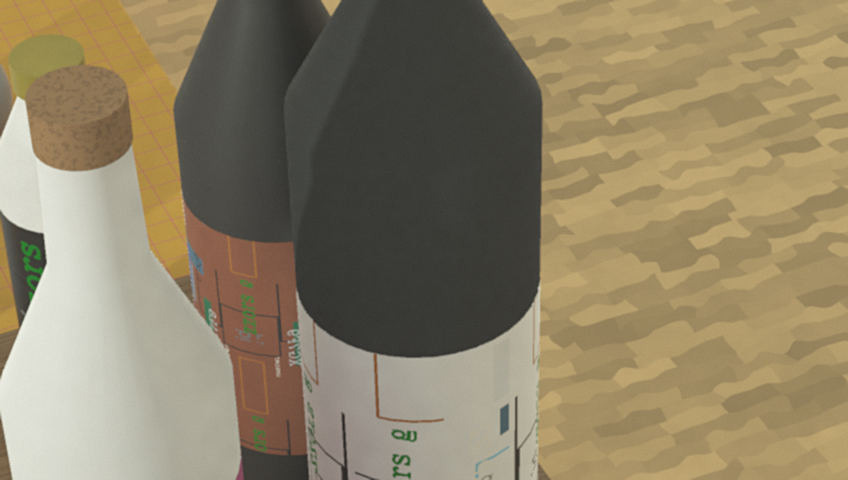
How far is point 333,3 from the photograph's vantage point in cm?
236.0

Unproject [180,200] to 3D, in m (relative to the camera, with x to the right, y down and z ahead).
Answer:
(-0.117, -0.019, 1.147)

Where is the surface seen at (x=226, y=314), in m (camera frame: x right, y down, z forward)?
(-0.076, 0.029, 0.913)

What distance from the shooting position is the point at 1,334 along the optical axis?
1072 millimetres

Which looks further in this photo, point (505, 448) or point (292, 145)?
point (505, 448)

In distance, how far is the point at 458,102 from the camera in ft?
2.534

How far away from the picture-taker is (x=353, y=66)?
773mm

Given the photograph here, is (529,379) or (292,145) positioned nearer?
(292,145)

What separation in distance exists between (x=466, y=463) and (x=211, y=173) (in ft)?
0.462

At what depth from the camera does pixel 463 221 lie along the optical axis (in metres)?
0.789

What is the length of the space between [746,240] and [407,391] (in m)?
1.262

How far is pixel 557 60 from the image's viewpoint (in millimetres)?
2277

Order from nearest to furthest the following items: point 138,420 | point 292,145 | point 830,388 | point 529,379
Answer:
point 138,420, point 292,145, point 529,379, point 830,388

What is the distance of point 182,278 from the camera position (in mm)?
1099

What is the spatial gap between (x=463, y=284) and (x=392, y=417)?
2.55 inches

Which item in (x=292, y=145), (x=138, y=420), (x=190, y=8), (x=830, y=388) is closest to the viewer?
(x=138, y=420)

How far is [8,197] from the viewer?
0.964m

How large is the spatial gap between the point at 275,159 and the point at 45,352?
15.0cm

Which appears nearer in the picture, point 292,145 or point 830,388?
point 292,145

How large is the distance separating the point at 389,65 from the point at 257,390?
8.17 inches

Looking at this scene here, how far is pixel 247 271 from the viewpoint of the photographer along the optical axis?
2.929 feet

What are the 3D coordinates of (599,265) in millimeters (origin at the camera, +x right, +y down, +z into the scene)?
(151, 22, 2040)
